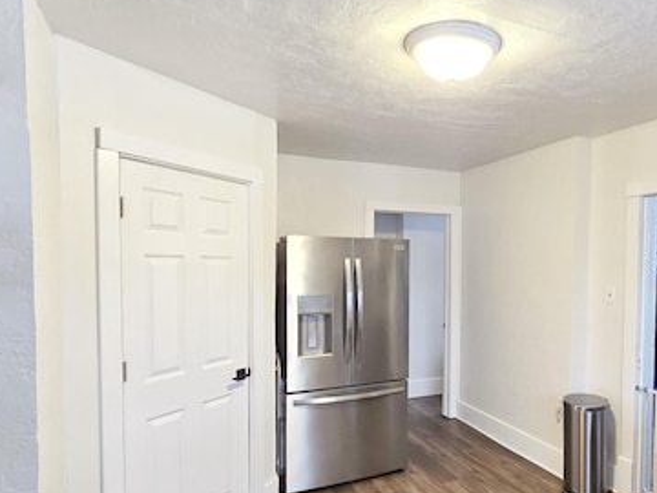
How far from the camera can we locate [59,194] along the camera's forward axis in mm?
2166

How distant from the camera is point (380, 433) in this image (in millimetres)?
3405

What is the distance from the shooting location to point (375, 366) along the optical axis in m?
3.41

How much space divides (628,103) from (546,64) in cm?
76

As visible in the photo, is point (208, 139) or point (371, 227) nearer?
point (208, 139)

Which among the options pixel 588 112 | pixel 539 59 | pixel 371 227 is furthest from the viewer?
pixel 371 227

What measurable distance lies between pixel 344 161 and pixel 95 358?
8.43ft

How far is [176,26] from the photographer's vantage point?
2043 mm

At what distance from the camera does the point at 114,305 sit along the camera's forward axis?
232cm

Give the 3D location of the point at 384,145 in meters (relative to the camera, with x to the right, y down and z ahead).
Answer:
(0.44, -0.72, 3.67)

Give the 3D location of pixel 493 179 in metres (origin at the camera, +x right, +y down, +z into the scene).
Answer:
(1.43, -0.56, 4.09)

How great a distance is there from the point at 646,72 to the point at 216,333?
96.5 inches

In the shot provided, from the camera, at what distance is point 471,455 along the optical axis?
3639mm

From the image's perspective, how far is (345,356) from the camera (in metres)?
3.33

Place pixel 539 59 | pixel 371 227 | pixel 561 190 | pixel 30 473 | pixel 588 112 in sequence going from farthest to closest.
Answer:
pixel 371 227 → pixel 561 190 → pixel 588 112 → pixel 539 59 → pixel 30 473

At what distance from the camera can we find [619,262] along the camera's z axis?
2913 millimetres

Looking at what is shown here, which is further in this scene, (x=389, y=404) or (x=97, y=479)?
(x=389, y=404)

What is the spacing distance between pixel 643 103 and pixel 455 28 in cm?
137

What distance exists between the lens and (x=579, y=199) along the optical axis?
316cm

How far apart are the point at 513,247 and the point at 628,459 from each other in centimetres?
176

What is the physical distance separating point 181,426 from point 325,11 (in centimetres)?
200

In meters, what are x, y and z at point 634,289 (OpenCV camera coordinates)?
(1.92, 0.26, 2.78)
